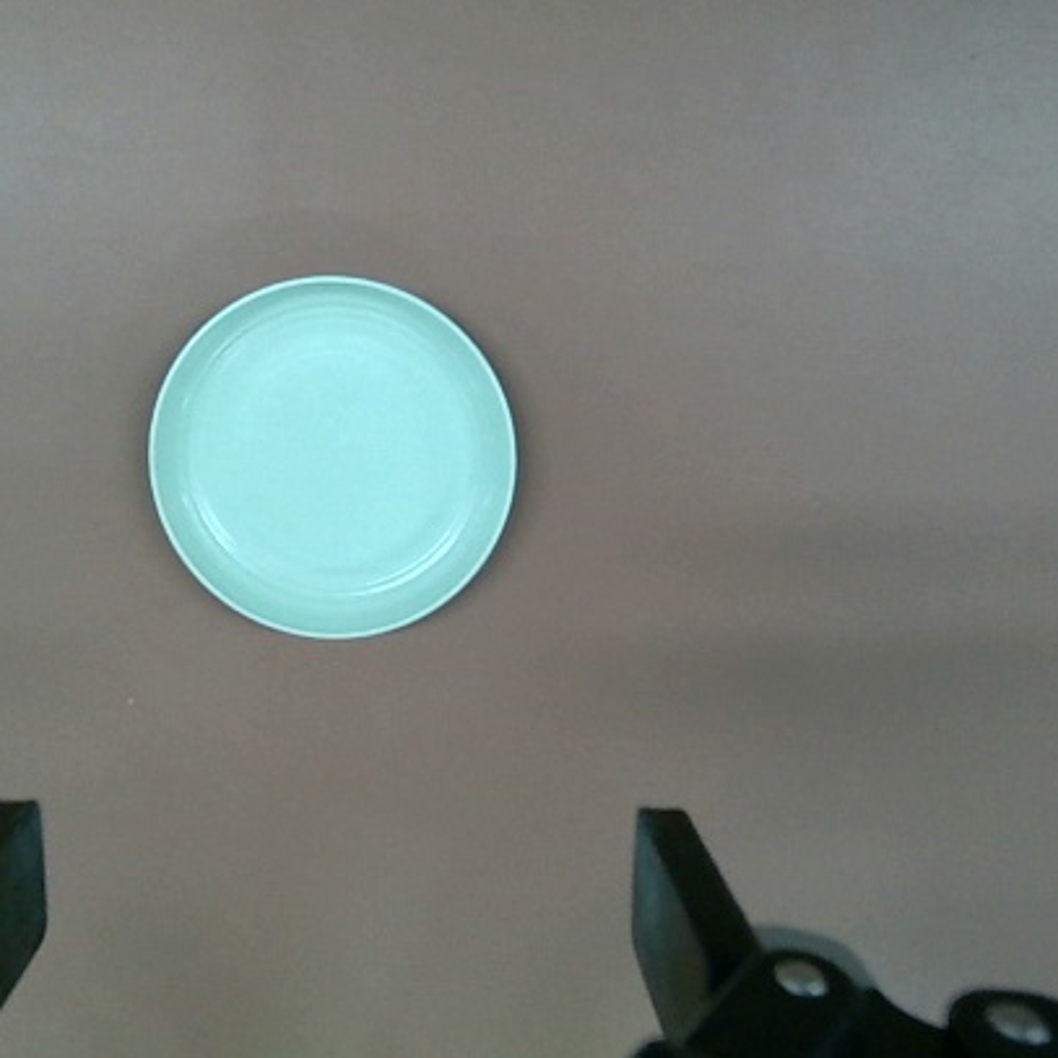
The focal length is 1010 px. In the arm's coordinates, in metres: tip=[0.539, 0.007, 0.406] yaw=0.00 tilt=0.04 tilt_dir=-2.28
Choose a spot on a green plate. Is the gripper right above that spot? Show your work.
Green plate: pixel (331, 440)
Spot straight below the gripper: (408, 463)
Gap right in the image: about -0.043 m
Gap up in the image: about 0.014 m
Image right, in the arm's axes = (cos(yaw), sin(yaw)) = (cos(0.00), sin(0.00)) = (1.000, 0.000)
Image up, in the arm's axes = (-sin(yaw), cos(yaw)) = (0.000, 1.000)
Move = gap right * image right + gap up * image up = -0.043 * (1.000, 0.000) + 0.014 * (0.000, 1.000) = (-0.043, 0.014) m
Target = tip + move = (0.539, 0.007) + (-0.043, 0.014) = (0.496, 0.021) m
Distance to move = sqrt((-0.043)^2 + 0.014^2) = 0.045 m
Lined up (within 0.02 m)? 0.045 >= 0.02, so no
